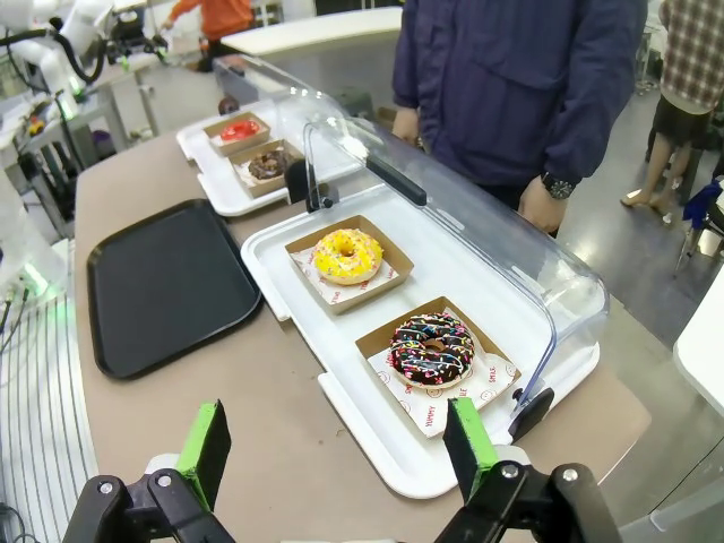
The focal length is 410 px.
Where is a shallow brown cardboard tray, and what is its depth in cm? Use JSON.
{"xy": [393, 253], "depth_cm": 55.9}
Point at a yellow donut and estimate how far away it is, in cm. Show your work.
Position in the image: (347, 255)
Edge pixels: (315, 257), (381, 257)
Size in the image = 381 − 315 = 66 px
True size ≈ 9.0 cm
Depth = focal length × true size ÷ size in the image = 410 × 9.0 ÷ 66 = 55.9 cm
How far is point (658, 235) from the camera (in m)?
1.604
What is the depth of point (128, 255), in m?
0.652
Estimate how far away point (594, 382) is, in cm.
42.6
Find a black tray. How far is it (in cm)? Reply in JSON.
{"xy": [172, 285], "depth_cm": 59.7}
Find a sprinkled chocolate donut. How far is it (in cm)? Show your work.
Position in the image: (431, 347)
Edge pixels: (390, 350), (473, 350)
Size in the image = 473 − 390 = 83 px
True size ≈ 9.0 cm
Depth = focal length × true size ÷ size in the image = 410 × 9.0 ÷ 83 = 44.5 cm
